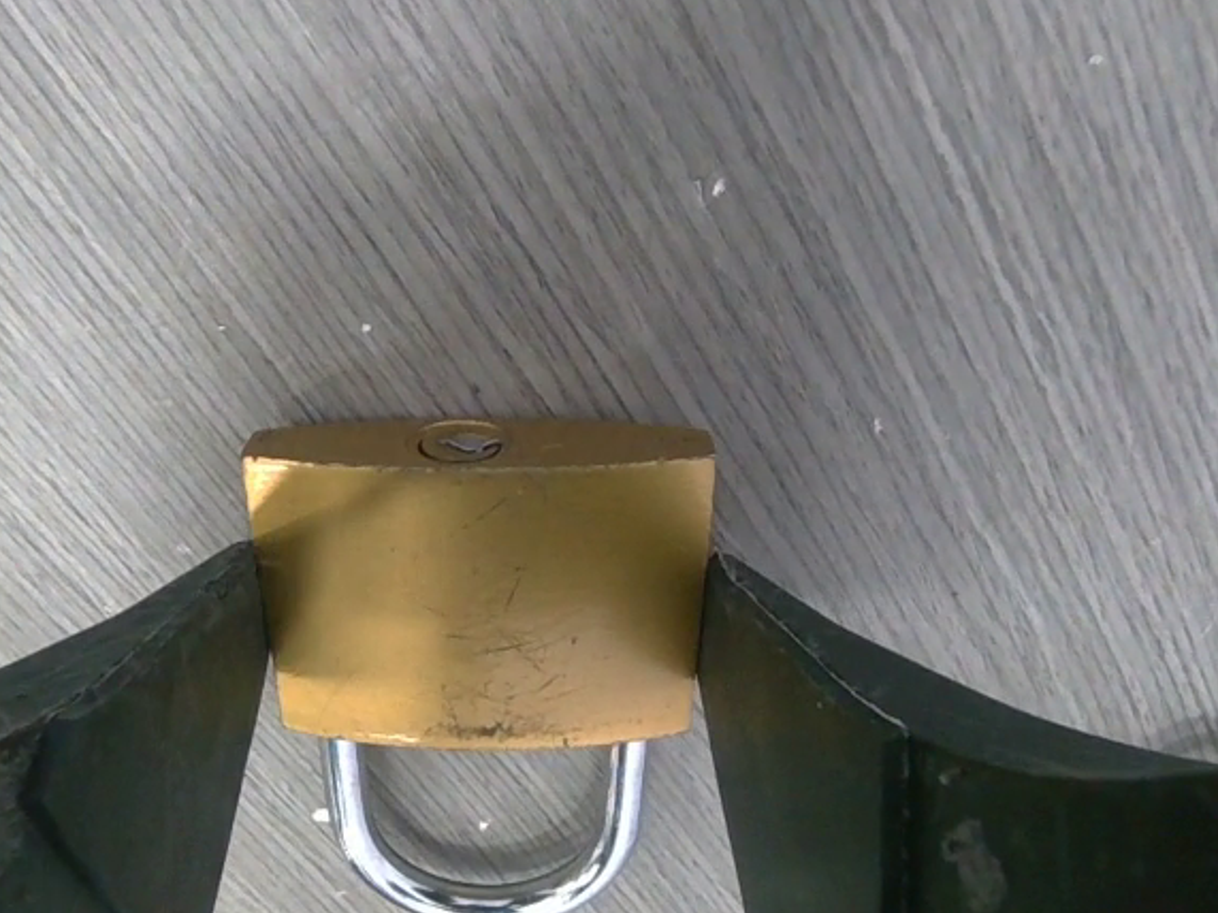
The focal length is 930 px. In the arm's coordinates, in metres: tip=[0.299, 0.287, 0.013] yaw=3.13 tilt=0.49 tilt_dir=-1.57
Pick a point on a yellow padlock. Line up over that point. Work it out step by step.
Yellow padlock: at (483, 551)
Going straight down, the gripper lands at: (479, 567)
Error right in the image: about 0.001 m
Error up in the image: about 0.012 m
Image right, in the arm's axes = (cos(yaw), sin(yaw)) = (cos(3.13), sin(3.13)) = (-1.000, 0.012)
Image up, in the arm's axes = (-sin(yaw), cos(yaw)) = (-0.012, -1.000)
Move = error right * image right + error up * image up = 0.001 * (-1.000, 0.012) + 0.012 * (-0.012, -1.000) = (-0.001, -0.012) m
New position = tip + move = (0.299, 0.287) + (-0.001, -0.012) = (0.298, 0.275) m
Distance to move = sqrt((-0.001)^2 + (-0.012)^2) = 0.012 m
Lined up already (within 0.02 m)? 0.012 < 0.02, so yes
